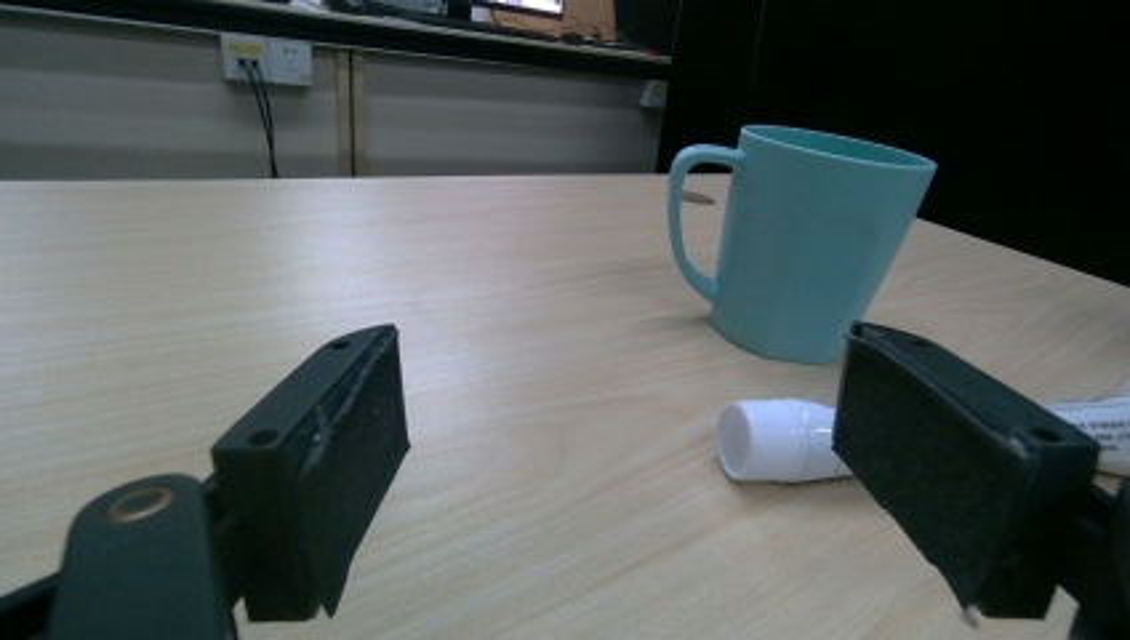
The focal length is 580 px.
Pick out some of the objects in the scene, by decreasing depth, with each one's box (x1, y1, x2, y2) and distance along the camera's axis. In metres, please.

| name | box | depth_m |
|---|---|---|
| white power outlet | [267, 37, 312, 85] | 1.213 |
| white power outlet | [221, 32, 272, 83] | 1.161 |
| teal mug | [669, 125, 935, 365] | 0.251 |
| white tube | [717, 395, 1130, 483] | 0.190 |

